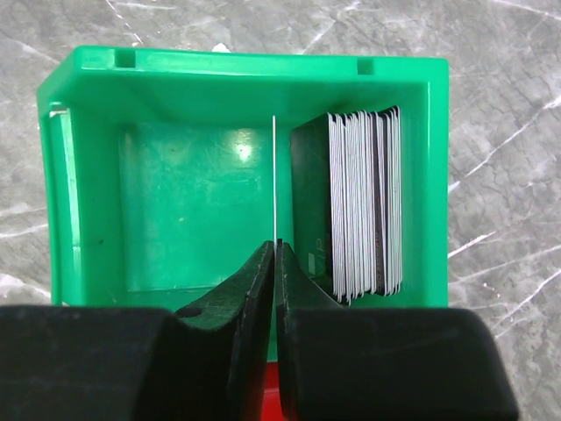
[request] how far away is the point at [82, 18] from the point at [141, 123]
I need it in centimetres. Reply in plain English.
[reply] That's roughly 6.6 centimeters.
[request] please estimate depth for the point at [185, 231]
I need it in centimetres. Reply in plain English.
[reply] Depth: 20.4 centimeters.
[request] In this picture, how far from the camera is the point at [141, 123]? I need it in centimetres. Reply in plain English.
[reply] 19.7 centimeters or so.
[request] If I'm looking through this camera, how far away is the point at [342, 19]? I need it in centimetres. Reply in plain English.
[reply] About 21.0 centimeters.
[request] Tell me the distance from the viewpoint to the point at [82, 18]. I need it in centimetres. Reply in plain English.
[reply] It's 19.2 centimeters away.
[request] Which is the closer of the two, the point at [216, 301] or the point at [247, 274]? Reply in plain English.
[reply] The point at [216, 301] is closer to the camera.
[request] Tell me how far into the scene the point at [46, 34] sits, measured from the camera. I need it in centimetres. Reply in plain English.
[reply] Approximately 19.0 centimeters.
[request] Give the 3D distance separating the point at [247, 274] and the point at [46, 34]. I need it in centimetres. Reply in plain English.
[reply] Roughly 18.9 centimeters in a straight line.
